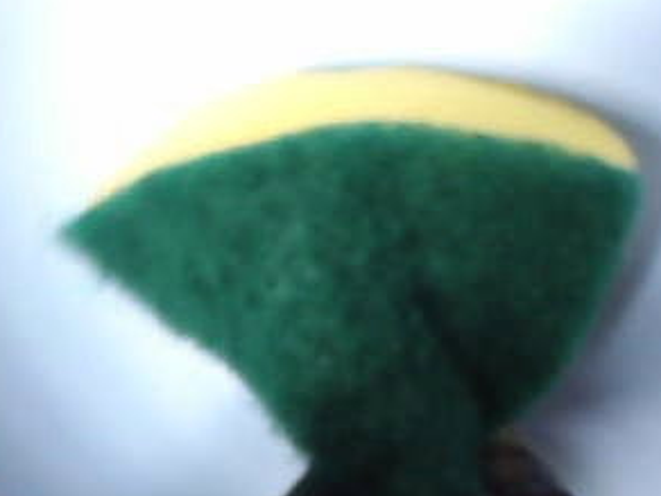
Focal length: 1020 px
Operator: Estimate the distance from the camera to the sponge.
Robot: 12 centimeters.
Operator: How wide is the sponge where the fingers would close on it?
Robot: 5 centimeters.
